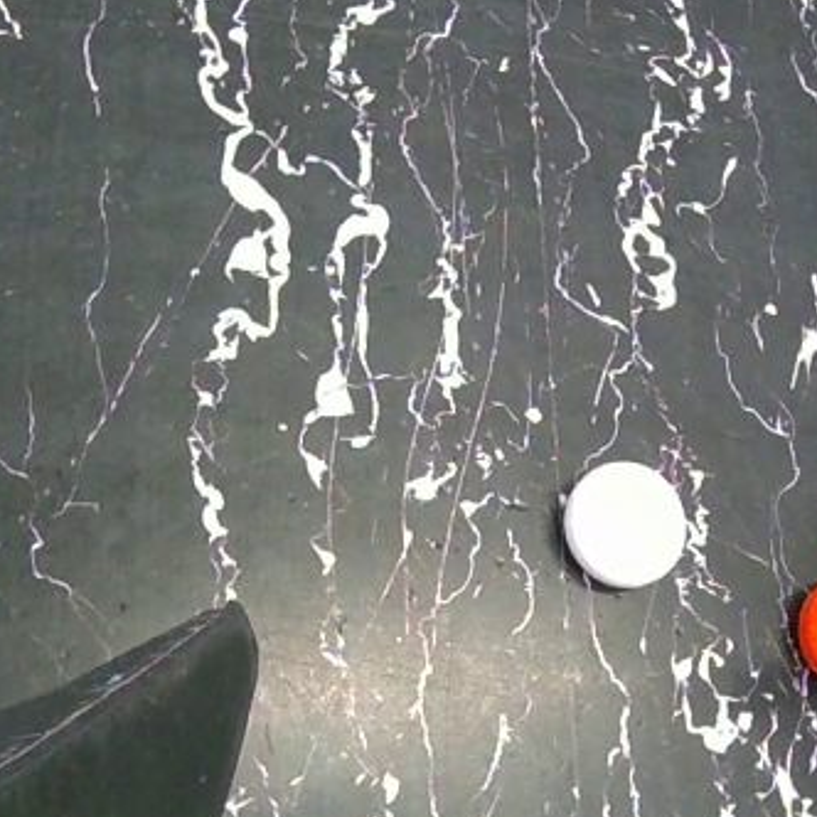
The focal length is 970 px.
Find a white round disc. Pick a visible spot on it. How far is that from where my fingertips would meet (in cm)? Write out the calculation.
Where the fingertips would meet: pixel (533, 628), depth ~ 14.9 cm
White round disc: pixel (621, 510), depth ~ 37.2 cm
Ahead = object depth - fingertip depth = 37.2 - 14.9 = 22.3 cm
Right of the fingertips ~ 3.1 cm
Down from the fingertips ~ -1.7 cm
Total distance = sqrt(ahead**2 + right**2 + down**2) = sqrt(22.3**2 + 3.1**2 + (-1.7)**2) = 22.6 cm
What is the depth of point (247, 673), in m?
0.147
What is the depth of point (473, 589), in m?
0.363
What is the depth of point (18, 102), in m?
0.347
